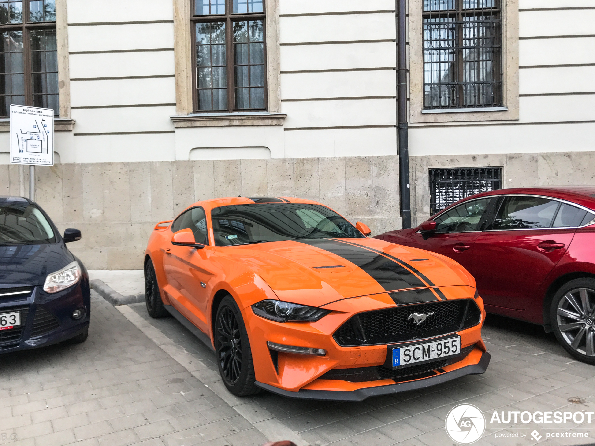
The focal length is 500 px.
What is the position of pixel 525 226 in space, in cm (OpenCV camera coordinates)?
(220, 3, 479)

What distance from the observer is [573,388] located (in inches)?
144

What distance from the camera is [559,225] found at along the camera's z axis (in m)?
4.45

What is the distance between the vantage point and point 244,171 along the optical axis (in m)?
9.48

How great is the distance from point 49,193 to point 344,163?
571cm

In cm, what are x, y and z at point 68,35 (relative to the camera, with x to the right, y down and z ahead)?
(-443, -364, 960)

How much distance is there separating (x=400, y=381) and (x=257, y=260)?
1.32 meters

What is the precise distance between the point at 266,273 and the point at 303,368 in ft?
2.32

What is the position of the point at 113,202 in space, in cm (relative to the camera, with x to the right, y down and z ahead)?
(-356, -39, 962)

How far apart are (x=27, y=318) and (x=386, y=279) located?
118 inches

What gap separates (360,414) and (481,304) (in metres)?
1.18

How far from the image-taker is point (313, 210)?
504 cm

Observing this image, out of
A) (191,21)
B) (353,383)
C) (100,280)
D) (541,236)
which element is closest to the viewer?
(353,383)

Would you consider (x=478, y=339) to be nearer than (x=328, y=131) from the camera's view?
Yes

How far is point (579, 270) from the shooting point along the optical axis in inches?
162

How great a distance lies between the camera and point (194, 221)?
5.11 metres

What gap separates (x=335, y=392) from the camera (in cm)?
299

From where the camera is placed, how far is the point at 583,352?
13.6 feet

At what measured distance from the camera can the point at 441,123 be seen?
950cm

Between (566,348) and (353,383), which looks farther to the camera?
(566,348)

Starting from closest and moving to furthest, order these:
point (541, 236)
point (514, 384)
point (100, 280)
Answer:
point (514, 384)
point (541, 236)
point (100, 280)

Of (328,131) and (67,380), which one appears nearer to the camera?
(67,380)

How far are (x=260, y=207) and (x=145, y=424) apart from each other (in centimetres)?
228
